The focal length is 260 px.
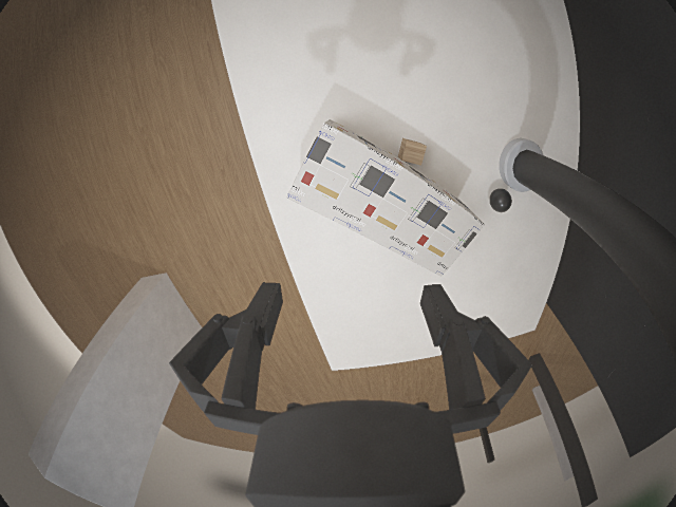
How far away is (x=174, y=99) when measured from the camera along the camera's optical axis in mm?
855

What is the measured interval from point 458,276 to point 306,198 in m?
0.34

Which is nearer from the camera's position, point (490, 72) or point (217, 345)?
point (217, 345)

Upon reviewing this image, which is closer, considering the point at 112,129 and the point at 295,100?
the point at 295,100

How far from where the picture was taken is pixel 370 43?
10.48 inches

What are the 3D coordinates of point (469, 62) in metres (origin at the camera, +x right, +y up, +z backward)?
(0.189, 0.275, -0.266)

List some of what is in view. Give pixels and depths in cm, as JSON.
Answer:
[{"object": "box", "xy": [383, 199], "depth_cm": 28.7}, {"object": "ball", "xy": [500, 200], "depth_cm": 34.2}, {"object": "cube", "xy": [412, 151], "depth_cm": 32.1}]

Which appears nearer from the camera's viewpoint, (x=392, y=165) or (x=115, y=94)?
(x=392, y=165)

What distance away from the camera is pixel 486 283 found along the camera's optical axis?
1.550 feet

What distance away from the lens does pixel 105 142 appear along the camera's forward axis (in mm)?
920

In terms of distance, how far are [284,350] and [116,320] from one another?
1127 millimetres

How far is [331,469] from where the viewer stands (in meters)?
0.04

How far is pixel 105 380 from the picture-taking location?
0.75 m

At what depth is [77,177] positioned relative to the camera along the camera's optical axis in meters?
1.01

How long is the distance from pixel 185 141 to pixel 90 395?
4.114 ft

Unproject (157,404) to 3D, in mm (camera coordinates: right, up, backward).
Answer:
(-1005, -840, -1021)

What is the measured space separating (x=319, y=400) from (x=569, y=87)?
2.56 m

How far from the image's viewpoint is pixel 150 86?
0.80 meters
